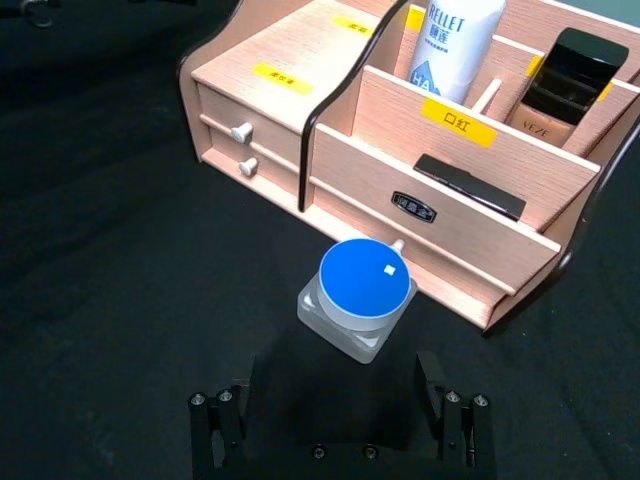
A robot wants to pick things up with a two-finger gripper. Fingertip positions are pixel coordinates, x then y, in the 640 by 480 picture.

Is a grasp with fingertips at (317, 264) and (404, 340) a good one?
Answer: Yes

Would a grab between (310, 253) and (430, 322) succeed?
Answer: Yes

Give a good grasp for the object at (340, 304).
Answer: [[307, 266], [411, 334]]

